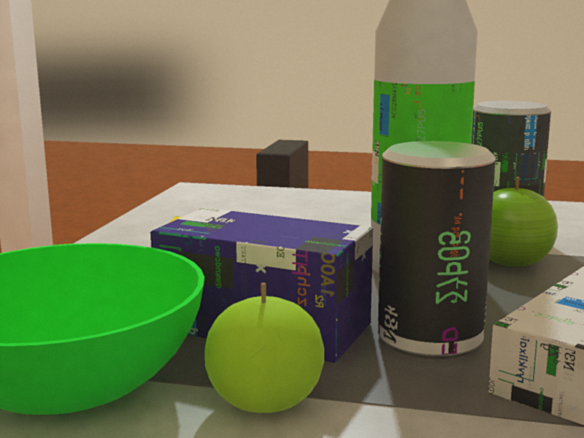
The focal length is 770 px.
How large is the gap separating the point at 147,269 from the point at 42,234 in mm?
2366

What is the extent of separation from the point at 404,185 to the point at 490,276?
199 millimetres

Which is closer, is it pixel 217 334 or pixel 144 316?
pixel 217 334

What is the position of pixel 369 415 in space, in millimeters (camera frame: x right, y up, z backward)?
(40, -102, -401)

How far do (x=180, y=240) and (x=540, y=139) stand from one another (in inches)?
13.35

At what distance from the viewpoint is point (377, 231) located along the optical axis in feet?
1.996

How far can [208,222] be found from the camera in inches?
20.04

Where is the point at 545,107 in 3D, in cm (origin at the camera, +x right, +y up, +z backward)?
(21.6, 9.5, -65.9)

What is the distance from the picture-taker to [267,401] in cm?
38.1

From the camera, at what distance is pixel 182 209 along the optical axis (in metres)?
0.817

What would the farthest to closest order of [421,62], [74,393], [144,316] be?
[421,62] → [144,316] → [74,393]

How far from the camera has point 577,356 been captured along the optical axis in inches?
15.08

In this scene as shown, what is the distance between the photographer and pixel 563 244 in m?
0.688

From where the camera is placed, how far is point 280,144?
2.562 metres

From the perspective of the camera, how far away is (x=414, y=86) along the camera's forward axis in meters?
0.559

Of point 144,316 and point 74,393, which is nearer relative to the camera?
point 74,393

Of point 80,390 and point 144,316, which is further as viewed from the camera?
point 144,316

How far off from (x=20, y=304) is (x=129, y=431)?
13.4 centimetres

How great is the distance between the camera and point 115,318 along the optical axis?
1.580 ft

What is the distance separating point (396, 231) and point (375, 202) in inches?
6.13

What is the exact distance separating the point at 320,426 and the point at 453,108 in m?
0.274

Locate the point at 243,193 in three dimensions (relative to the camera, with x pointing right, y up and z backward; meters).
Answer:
(-0.056, 0.030, -0.887)

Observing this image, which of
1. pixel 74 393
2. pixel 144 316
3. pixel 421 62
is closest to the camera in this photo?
pixel 74 393
